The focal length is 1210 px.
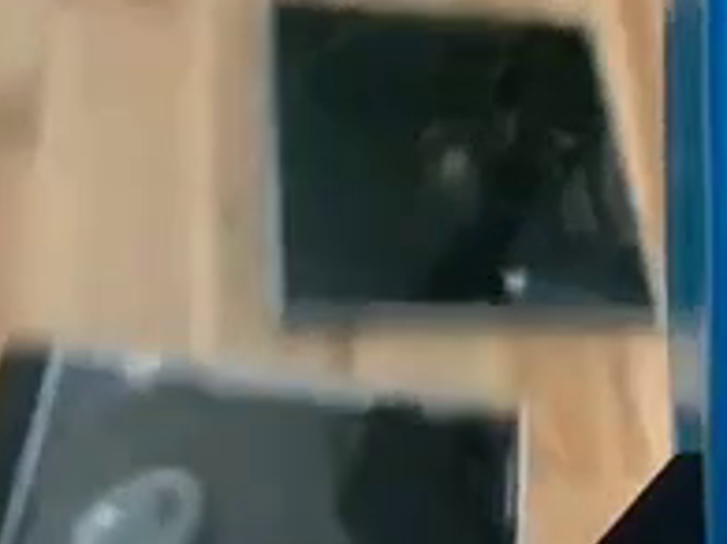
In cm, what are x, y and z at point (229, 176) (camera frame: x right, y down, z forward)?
(-3.9, -3.0, 40.3)

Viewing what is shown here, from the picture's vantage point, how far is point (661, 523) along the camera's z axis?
85 mm

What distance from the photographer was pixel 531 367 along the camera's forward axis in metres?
0.377

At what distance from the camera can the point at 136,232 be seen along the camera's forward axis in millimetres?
387

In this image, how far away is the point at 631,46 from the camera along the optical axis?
0.469 metres

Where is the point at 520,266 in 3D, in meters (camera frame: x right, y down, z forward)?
(0.052, -0.002, 0.396)

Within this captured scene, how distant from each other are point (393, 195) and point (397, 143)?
0.075 feet

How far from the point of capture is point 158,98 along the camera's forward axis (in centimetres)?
41.9

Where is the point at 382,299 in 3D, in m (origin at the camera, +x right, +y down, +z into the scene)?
(0.007, 0.009, 0.381)

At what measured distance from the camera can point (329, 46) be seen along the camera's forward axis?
44.2 cm

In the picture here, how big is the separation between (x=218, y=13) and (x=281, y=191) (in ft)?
0.267

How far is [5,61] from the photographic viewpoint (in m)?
0.419

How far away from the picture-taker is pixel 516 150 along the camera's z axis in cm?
42.4

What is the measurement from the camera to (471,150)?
421 millimetres
